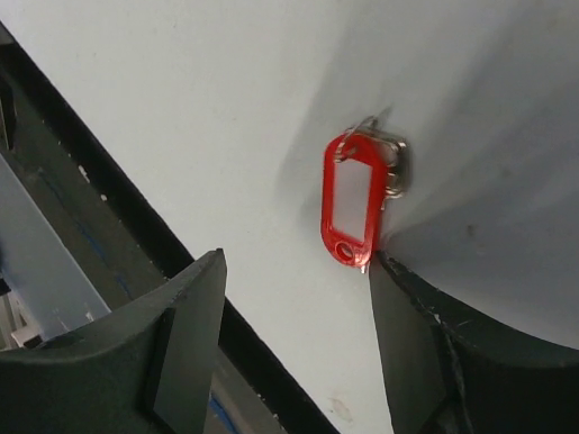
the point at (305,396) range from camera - 23.0 centimeters.
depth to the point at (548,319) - 11.7 centimeters.
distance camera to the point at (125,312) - 9.4 centimeters.
